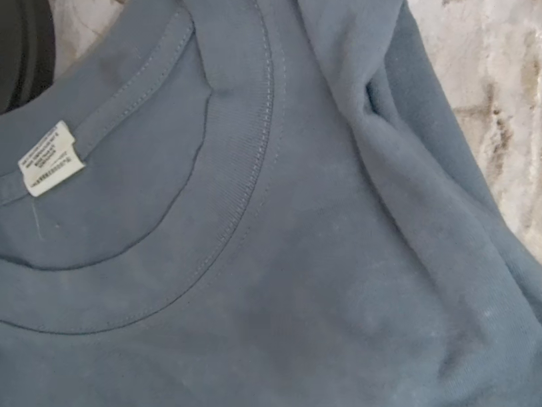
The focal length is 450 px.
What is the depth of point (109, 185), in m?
0.175
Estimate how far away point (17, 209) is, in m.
0.181
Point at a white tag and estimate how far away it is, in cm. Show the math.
Position in the image: (48, 156)
Endpoints: (22, 176), (75, 141)
Size in pixels = sqrt((75 - 22)^2 + (176 - 141)^2) = 64 px
Real size: about 2.5 cm
Distance = focal length * real size / size in pixels = 450 * 2.5 / 64 = 17.6 cm
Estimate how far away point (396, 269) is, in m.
0.157
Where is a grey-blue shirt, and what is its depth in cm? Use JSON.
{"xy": [228, 319], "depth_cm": 17.1}
